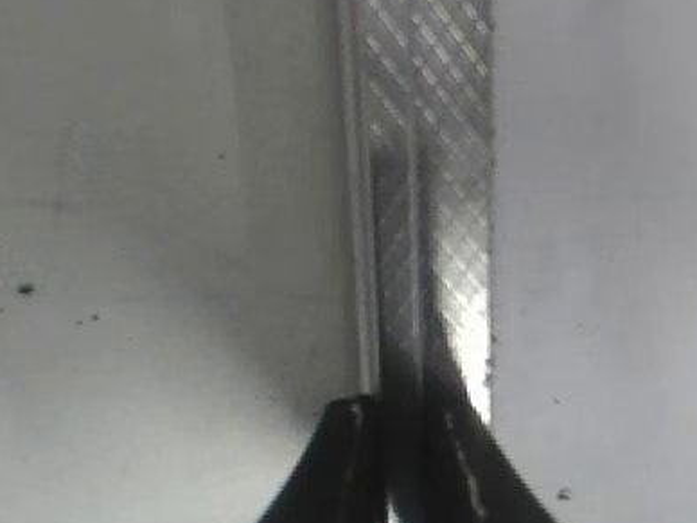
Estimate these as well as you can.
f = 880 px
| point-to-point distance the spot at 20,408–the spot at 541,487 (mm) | 74 |
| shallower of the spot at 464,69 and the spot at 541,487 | spot at 464,69 |
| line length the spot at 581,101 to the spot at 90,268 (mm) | 65 |
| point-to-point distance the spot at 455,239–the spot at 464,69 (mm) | 22 |
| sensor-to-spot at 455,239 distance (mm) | 113 |
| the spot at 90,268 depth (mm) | 111 |
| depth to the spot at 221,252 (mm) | 112 |
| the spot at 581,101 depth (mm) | 110 |
